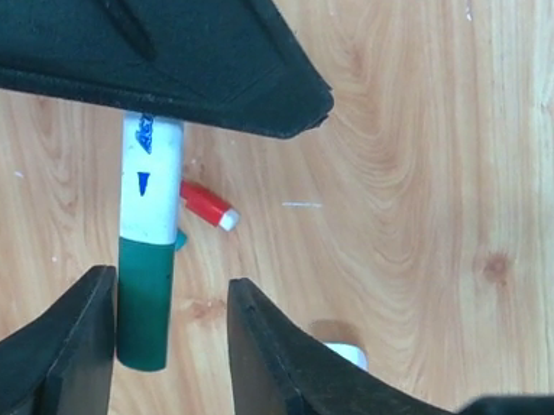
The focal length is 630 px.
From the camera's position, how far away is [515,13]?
1.002ft

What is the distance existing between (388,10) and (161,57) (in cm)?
23.2

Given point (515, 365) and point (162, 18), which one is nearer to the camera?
point (162, 18)

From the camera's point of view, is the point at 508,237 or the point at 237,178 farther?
the point at 237,178

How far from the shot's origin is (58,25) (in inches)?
4.16

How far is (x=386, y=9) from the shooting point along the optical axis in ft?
1.050

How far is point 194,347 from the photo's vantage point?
1.340 ft

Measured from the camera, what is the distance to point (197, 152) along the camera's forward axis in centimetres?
37.0

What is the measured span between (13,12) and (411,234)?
0.901ft

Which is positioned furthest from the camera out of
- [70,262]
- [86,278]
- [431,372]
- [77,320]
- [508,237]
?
[70,262]

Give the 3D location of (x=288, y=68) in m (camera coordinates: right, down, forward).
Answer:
(0.002, -0.026, 0.119)

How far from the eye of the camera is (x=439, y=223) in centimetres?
34.2

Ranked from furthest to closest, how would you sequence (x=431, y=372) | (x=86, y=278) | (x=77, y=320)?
1. (x=431, y=372)
2. (x=86, y=278)
3. (x=77, y=320)

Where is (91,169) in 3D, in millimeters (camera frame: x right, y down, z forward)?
(-121, -25, 395)

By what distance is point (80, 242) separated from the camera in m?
0.414

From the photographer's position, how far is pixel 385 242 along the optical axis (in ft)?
1.157

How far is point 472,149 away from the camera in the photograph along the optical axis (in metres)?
0.327

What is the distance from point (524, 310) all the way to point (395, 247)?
0.069 meters

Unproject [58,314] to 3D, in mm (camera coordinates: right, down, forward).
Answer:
(-38, 19, 105)

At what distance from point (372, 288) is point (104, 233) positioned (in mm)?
174

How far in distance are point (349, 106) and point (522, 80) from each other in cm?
8.1

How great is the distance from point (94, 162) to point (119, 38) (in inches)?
11.72
